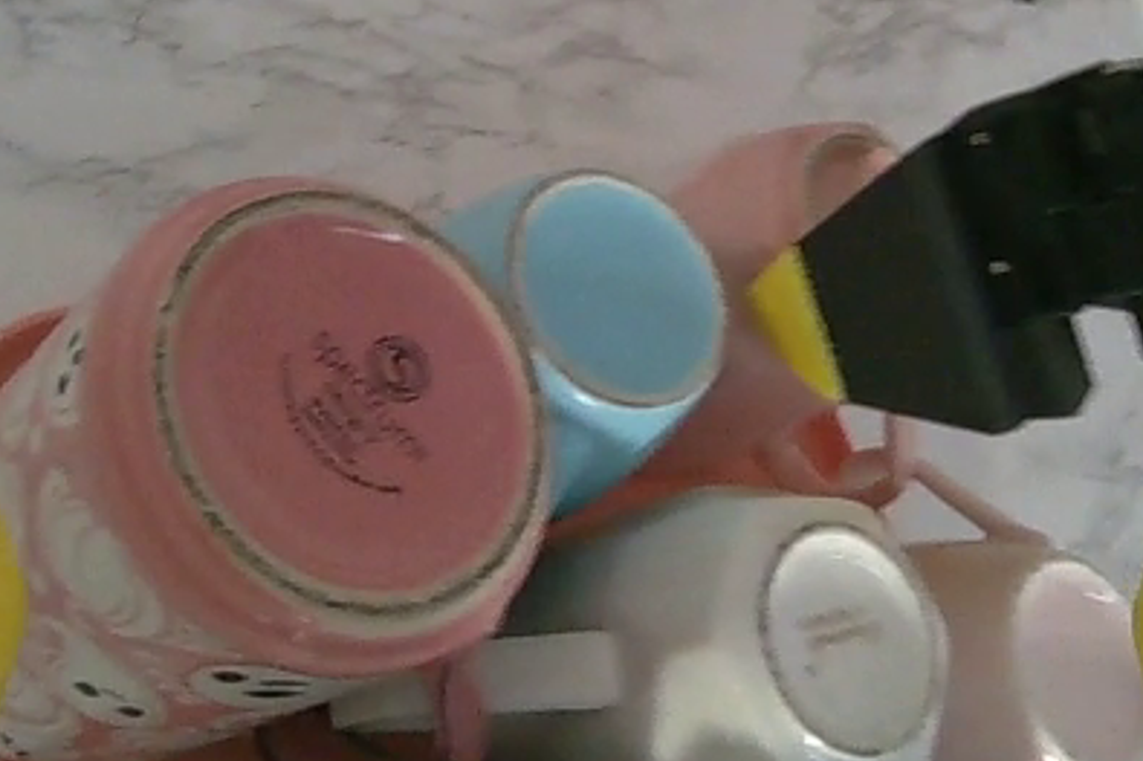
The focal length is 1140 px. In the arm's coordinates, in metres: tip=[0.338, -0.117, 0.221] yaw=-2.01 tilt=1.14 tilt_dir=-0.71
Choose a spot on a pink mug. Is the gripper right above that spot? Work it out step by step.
Pink mug: pixel (261, 464)
Spot straight below the gripper: (243, 713)
Gap right in the image ≈ -0.009 m
Gap up in the image ≈ 0.032 m
Image right, in the arm's axes = (cos(yaw), sin(yaw)) = (cos(-2.01), sin(-2.01)) = (-0.425, -0.905)
Image up, in the arm's axes = (-sin(yaw), cos(yaw)) = (0.905, -0.425)
Move = gap right × image right + gap up × image up = -0.009 × (-0.425, -0.905) + 0.032 × (0.905, -0.425) = (0.033, -0.005) m
Target = tip + move = (0.338, -0.117) + (0.033, -0.005) = (0.371, -0.122) m
Distance to move = √(0.033² + (-0.005)²) = 0.033 m
Lined up (within 0.02 m)? 0.033 ≥ 0.02, so no
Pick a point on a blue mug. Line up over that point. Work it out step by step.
Blue mug: pixel (609, 285)
Spot straight below the gripper: (243, 713)
Gap right in the image ≈ 0.065 m
Gap up in the image ≈ 0.091 m
Image right, in the arm's axes = (cos(yaw), sin(yaw)) = (cos(-2.01), sin(-2.01)) = (-0.425, -0.905)
Image up, in the arm's axes = (-sin(yaw), cos(yaw)) = (0.905, -0.425)
Move = gap right × image right + gap up × image up = 0.065 × (-0.425, -0.905) + 0.091 × (0.905, -0.425) = (0.055, -0.098) m
Target = tip + move = (0.338, -0.117) + (0.055, -0.098) = (0.393, -0.215) m
Distance to move = √(0.055² + (-0.098)²) = 0.112 m
Lined up before the move (within 0.02 m)? 0.112 ≥ 0.02, so no
